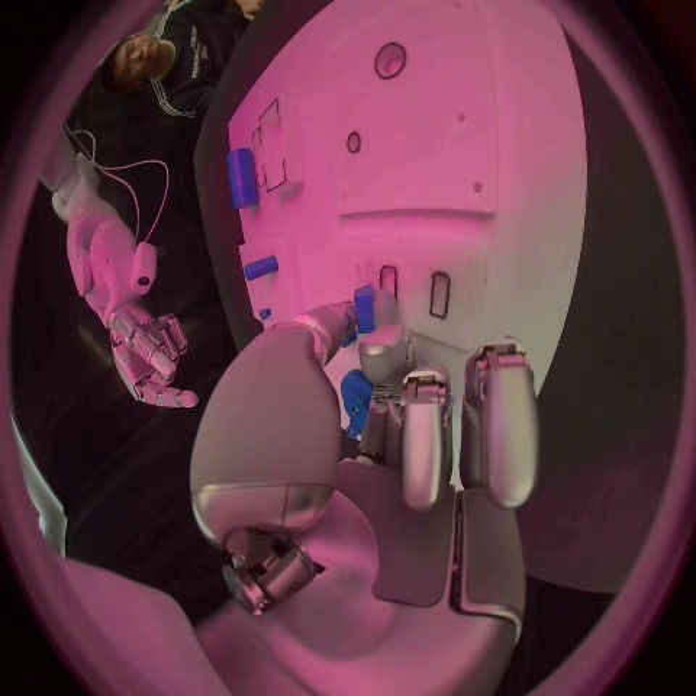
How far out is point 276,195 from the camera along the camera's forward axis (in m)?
0.188

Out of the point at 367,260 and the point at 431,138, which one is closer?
the point at 431,138

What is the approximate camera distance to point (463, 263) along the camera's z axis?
10.4 centimetres

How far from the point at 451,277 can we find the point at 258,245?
0.245 metres

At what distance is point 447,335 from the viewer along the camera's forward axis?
12.9cm

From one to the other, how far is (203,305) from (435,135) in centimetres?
90.2

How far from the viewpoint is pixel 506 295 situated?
95 mm

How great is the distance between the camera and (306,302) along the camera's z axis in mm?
230

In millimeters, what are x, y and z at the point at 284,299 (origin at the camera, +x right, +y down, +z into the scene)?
(-85, -50, 244)

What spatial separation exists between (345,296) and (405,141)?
11.3 cm

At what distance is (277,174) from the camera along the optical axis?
14.8 centimetres

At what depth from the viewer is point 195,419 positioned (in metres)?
0.737

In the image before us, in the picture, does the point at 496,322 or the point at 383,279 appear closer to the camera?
the point at 496,322

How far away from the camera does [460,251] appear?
0.103 metres

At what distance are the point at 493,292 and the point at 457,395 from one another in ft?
0.245

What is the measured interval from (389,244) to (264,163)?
0.153 meters

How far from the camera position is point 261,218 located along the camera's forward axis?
0.223 meters

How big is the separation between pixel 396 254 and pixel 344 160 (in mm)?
70

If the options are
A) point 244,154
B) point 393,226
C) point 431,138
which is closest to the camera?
point 431,138

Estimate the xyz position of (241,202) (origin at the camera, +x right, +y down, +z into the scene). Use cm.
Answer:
(-13.0, -13.8, 19.0)

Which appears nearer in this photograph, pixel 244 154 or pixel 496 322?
pixel 496 322

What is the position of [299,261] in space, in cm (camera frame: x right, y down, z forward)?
(-5.7, -7.6, 20.8)

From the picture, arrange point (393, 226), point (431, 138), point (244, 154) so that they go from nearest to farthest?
point (431, 138), point (393, 226), point (244, 154)
